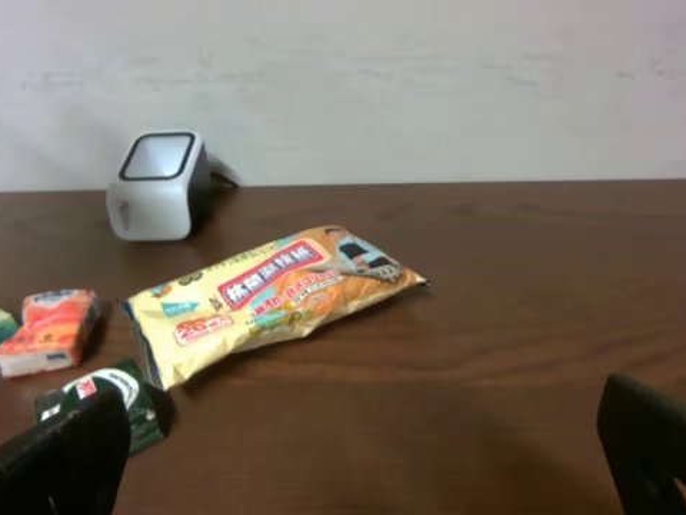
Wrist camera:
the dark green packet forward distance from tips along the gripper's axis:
16.5 cm.
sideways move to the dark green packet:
Left: 15.3 cm.
